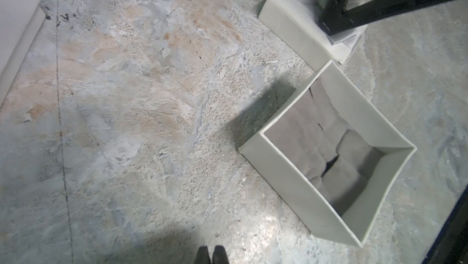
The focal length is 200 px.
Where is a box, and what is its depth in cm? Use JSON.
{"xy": [346, 229], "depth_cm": 9.6}
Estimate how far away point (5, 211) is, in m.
0.097
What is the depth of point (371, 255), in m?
0.132
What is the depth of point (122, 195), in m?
0.110
